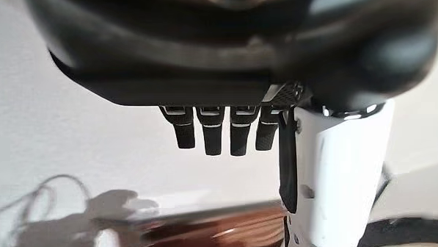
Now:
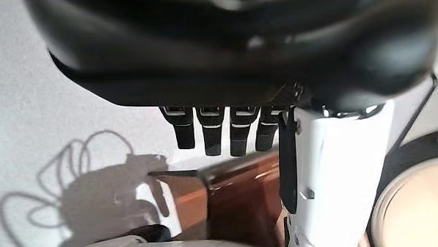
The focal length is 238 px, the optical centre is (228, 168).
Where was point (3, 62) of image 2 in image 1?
out of view
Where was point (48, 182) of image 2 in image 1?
out of view
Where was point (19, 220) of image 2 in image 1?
out of view
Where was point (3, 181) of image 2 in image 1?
out of view
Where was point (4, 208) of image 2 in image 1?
out of view
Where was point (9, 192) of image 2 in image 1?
out of view
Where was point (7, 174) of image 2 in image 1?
out of view
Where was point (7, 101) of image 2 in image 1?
out of view
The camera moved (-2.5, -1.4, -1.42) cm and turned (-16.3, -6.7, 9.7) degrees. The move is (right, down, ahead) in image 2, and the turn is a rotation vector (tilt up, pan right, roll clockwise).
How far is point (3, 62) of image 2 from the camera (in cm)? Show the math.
Same point in image 1: out of view, so can't triangulate
Estimated depth ≈ 47.3 cm
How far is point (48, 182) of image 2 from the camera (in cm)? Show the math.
Same point in image 1: out of view, so can't triangulate
Estimated depth ≈ 51.9 cm
